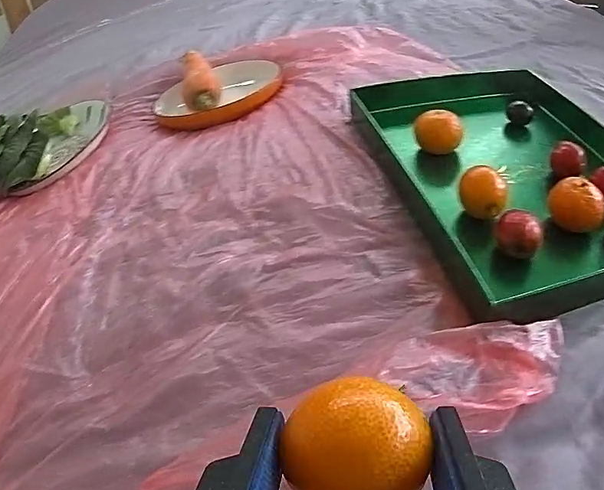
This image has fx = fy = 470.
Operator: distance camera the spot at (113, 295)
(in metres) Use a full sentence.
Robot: Looking through the camera, the spot at (113, 295) is about 0.342 metres away.
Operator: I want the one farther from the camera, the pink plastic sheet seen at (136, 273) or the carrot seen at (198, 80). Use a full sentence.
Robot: Of the pink plastic sheet seen at (136, 273) and the carrot seen at (198, 80), the camera is farther from the carrot.
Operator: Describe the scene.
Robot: A gripper holds an orange citrus fruit above a surface covered with crumpled pink plastic. On the right, a green tray holds orange citrus fruits and several smaller round dark and red fruits. Farther back are a carrot on an oval dish and leafy greens on a plate.
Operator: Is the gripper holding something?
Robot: Yes, an orange citrus fruit.
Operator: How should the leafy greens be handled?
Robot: Lift them gently with a light grip so the leaves don't tear or bruise.
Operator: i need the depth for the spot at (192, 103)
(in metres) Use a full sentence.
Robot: From the viewpoint of this photo, the spot at (192, 103) is 0.535 metres away.
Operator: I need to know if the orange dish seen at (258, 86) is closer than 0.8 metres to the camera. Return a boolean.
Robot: True
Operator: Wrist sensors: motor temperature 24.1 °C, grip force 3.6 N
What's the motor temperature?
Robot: The motor temperature is 24.1 °C.
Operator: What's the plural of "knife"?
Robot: Knives
